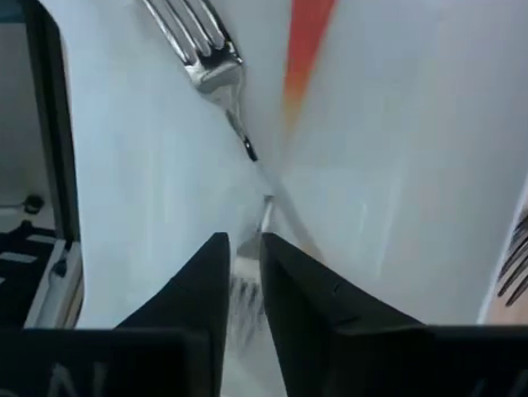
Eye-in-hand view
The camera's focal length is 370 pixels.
[request] Measure the sideways offset of the blurred red-orange handle at (306, 31) from the jaws. Tell me briefly.
[reply] 2.7 cm right or so.
[request] How far from the camera would you say the blurred red-orange handle at (306, 31) is? Tell me briefly.
[reply] Roughly 15.5 cm from the viewpoint.
[request] Based on the hand-eye camera, up or down to aim at the blurred red-orange handle at (306, 31)? Tell me briefly.
[reply] Head up to aim at the blurred red-orange handle at (306, 31).
